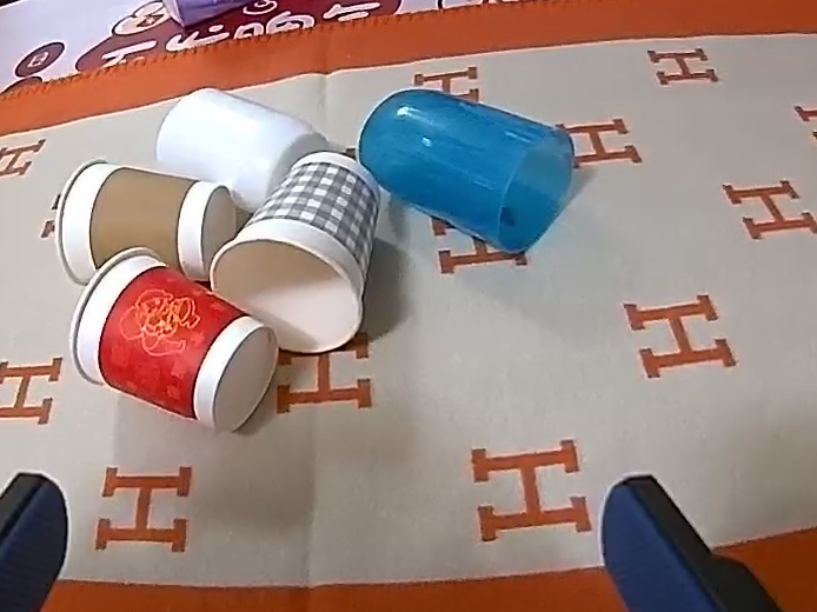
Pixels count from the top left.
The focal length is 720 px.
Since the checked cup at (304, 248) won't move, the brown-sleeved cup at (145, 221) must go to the right in the image to meet it.
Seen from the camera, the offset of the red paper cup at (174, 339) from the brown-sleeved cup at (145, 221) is 1.2 inches to the right, 2.2 inches down and 2.6 inches back.
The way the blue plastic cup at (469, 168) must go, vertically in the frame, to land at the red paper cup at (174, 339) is down.
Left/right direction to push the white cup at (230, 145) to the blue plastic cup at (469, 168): right.
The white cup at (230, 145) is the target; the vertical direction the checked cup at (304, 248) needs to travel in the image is up.
